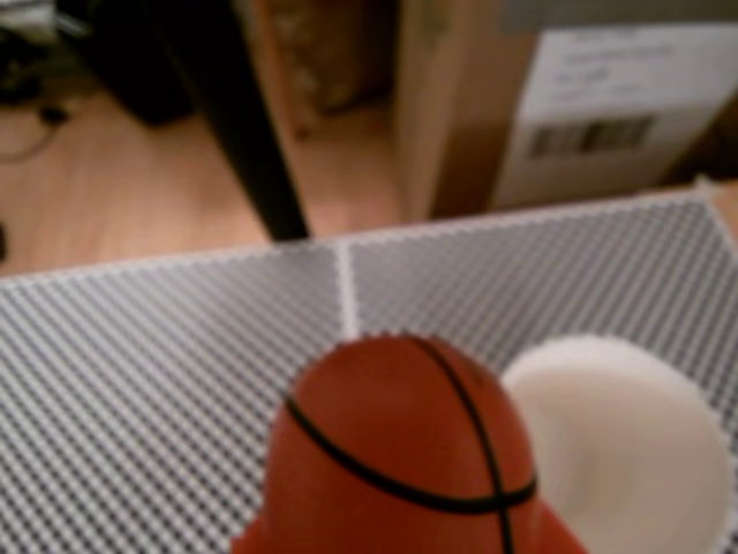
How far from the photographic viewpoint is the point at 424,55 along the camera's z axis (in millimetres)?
452

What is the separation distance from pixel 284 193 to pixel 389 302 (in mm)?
98

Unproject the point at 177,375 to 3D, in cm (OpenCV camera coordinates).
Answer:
(-12.0, 5.9, 25.4)

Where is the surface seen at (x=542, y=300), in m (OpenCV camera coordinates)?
(0.117, 0.012, 0.267)

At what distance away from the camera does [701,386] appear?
9.56 inches

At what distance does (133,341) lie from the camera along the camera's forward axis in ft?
0.865

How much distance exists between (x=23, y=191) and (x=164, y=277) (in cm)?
96.1

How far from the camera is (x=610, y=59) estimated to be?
1.064ft

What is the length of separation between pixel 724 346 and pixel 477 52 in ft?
0.879

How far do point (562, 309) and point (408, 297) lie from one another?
10.1 cm

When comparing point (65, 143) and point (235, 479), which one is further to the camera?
point (65, 143)

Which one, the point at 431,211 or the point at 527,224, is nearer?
the point at 527,224

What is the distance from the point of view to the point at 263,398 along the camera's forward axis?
0.248 meters

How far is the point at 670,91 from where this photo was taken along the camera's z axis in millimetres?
361

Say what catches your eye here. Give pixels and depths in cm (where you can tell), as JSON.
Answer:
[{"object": "basketball", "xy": [405, 444]}, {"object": "cream-white cup", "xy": [623, 444]}, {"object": "cardboard box", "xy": [577, 104], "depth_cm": 36.6}, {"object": "black leg", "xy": [249, 128], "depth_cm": 18.9}]

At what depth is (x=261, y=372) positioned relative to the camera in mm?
254

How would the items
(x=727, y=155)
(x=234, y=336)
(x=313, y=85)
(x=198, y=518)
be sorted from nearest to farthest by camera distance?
(x=198, y=518), (x=234, y=336), (x=727, y=155), (x=313, y=85)

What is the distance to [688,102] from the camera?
1.226 feet
